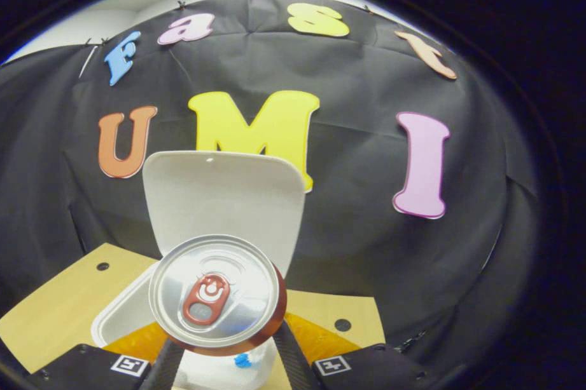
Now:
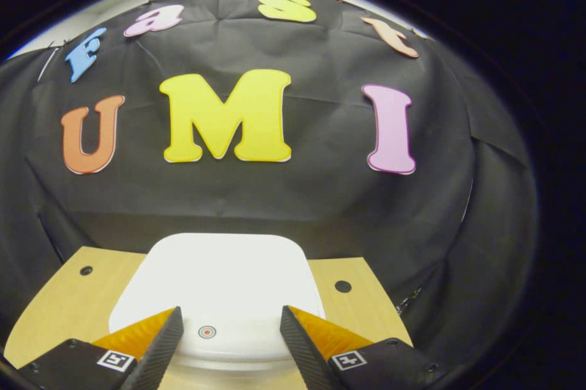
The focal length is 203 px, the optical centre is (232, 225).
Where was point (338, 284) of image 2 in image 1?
[338, 322]
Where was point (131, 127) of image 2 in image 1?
[161, 141]
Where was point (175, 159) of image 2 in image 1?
hidden
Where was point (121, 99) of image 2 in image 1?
[154, 110]
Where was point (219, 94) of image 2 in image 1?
[244, 116]
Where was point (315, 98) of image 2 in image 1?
[344, 126]
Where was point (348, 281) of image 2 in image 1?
[350, 320]
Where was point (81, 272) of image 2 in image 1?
[98, 266]
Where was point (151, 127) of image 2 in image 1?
[179, 143]
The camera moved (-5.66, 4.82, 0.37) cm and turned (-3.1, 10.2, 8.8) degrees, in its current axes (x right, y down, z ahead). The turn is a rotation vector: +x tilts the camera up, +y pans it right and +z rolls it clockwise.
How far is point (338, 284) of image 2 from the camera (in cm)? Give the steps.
Match in image 1: (338, 322)
Lens distortion: too large to triangulate
Depth by eye: about 52.6 cm
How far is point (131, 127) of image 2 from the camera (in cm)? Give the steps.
Match in image 1: (161, 141)
Lens distortion: too large to triangulate
Depth by eye: about 47.4 cm
